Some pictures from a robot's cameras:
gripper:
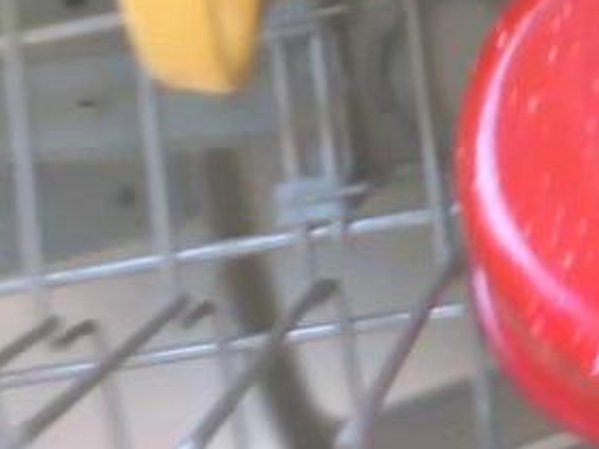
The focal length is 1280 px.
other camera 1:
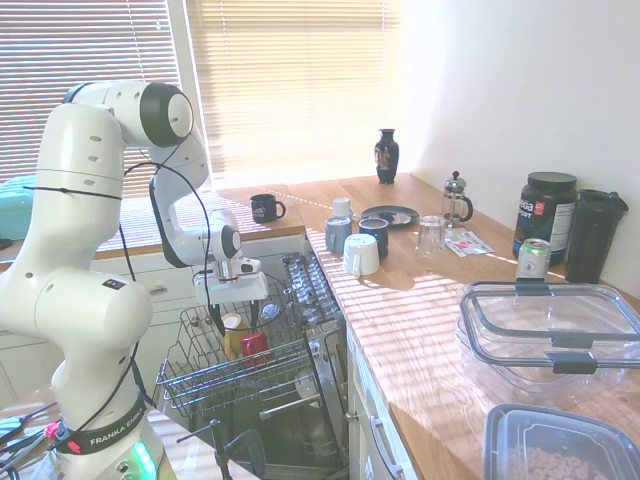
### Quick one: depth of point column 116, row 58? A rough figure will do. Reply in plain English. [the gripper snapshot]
It's about 34 centimeters away.

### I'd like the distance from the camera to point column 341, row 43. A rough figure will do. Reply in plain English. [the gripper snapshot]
Approximately 30 centimeters.

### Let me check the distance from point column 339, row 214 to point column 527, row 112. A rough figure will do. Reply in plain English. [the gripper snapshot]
I'd say 10 centimeters.

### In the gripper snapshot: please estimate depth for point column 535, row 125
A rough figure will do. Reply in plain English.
The camera is 20 centimeters from point column 535, row 125.

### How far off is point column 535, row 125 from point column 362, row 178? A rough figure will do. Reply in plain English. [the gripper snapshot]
I get 11 centimeters.

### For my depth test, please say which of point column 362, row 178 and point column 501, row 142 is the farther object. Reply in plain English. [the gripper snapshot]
My answer is point column 362, row 178.

